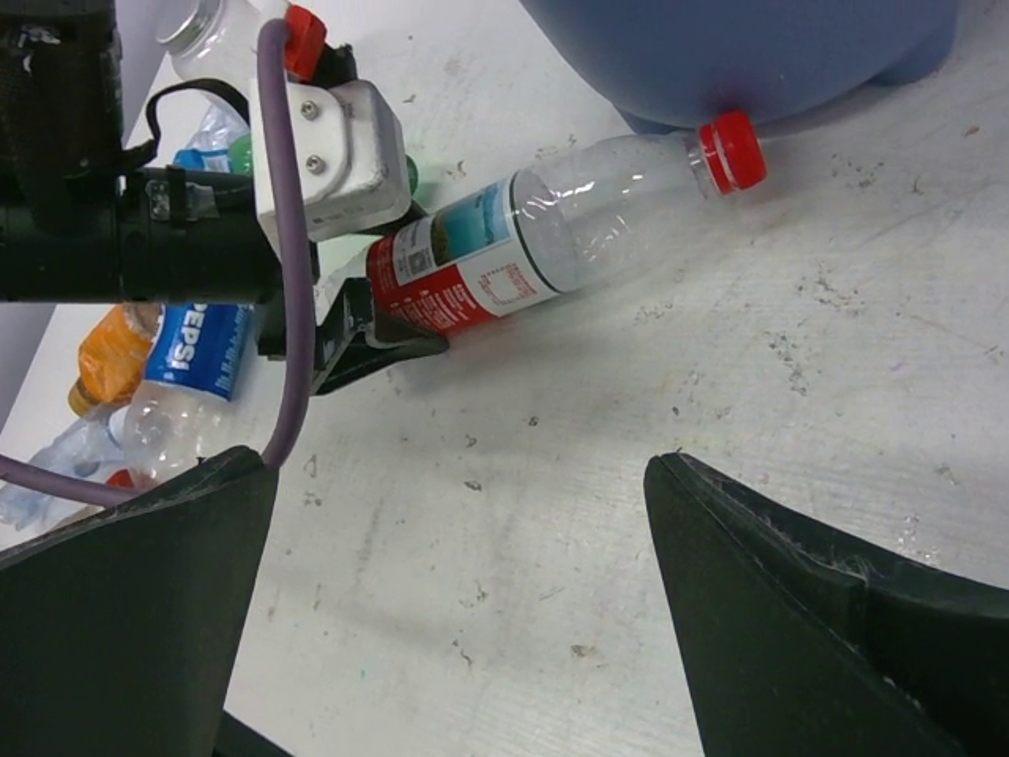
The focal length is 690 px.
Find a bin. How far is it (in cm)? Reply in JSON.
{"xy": [754, 63], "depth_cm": 26.4}
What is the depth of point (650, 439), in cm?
30.3
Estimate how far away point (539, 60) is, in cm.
43.0
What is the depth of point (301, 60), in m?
0.214
